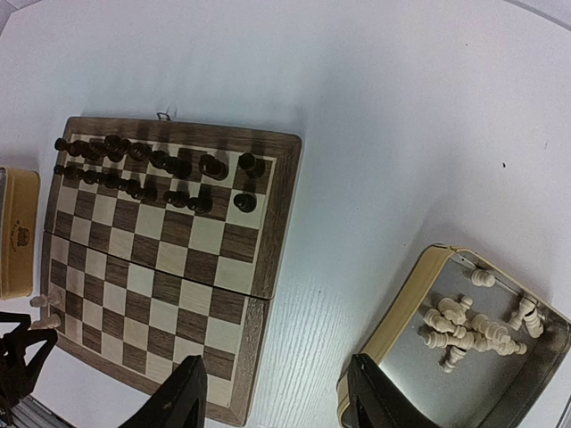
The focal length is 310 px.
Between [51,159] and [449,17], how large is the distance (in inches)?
21.01

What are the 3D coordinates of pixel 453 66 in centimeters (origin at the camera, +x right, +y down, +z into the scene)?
(18.6, -15.7, 26.4)

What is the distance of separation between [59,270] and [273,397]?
280 mm

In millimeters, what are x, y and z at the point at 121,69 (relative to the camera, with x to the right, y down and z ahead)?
(-199, -182, 324)

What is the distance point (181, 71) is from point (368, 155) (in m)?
0.223

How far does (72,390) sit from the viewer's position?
0.314 metres

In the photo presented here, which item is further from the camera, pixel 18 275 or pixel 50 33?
pixel 50 33

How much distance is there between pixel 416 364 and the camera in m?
0.254

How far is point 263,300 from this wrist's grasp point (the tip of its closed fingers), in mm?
166

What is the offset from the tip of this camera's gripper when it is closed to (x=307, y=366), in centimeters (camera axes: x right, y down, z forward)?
(2.8, 9.6, 17.9)

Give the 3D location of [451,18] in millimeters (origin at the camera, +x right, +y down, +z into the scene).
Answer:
(199, -227, 266)

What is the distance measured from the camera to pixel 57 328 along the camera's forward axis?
293mm

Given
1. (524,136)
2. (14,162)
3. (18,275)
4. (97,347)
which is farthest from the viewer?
(14,162)

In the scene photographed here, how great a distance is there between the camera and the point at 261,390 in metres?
0.277

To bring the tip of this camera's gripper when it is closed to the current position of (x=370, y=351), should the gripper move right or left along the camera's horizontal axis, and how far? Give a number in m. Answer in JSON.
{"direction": "right", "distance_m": 0.080}

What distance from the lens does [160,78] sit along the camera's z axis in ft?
1.026

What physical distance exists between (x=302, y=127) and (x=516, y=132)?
0.231 metres

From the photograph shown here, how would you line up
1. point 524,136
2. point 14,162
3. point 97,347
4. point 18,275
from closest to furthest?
point 524,136 → point 97,347 → point 18,275 → point 14,162

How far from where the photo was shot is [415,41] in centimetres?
27.2

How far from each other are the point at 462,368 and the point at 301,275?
0.197 m

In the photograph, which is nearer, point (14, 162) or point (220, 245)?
point (220, 245)

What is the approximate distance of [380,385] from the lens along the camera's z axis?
0.071 metres

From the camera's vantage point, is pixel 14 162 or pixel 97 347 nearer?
pixel 97 347

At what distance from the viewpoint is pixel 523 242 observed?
9.63 inches

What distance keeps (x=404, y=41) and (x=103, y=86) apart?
36.3 centimetres

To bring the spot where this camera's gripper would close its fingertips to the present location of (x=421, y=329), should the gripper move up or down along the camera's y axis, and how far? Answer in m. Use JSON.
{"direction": "down", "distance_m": 0.057}

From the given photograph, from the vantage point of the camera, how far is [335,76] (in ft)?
0.927
